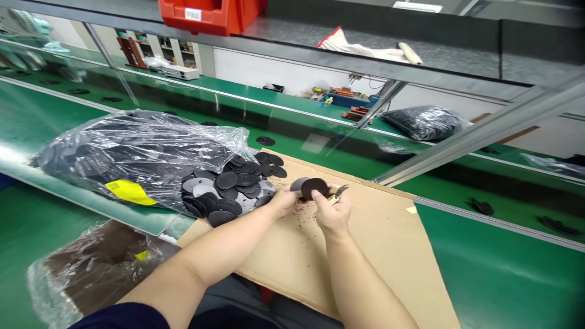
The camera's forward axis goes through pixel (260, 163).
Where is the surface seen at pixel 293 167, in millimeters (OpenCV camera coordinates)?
(121, 19, 521)

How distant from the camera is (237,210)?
352 mm

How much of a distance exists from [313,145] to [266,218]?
1.459 meters

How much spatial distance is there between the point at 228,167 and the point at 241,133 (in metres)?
0.141

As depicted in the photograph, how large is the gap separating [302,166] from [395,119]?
98.7cm

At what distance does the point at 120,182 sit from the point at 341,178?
0.610 metres

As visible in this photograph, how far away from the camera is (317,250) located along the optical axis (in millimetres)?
321

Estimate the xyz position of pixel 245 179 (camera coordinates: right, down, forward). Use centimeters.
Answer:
(-3.9, 5.8, 39.1)

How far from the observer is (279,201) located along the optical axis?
33.6 cm

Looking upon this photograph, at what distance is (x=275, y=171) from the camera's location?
1.580 ft

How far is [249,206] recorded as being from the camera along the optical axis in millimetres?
371

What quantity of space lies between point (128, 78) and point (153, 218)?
5.601 ft

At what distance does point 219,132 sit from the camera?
38.3cm

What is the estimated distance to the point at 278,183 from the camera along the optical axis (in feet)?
1.510

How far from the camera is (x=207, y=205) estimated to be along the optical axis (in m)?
0.331

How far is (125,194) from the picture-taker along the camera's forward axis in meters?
0.289

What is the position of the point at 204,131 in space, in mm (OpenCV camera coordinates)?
(-145, -109, 374)
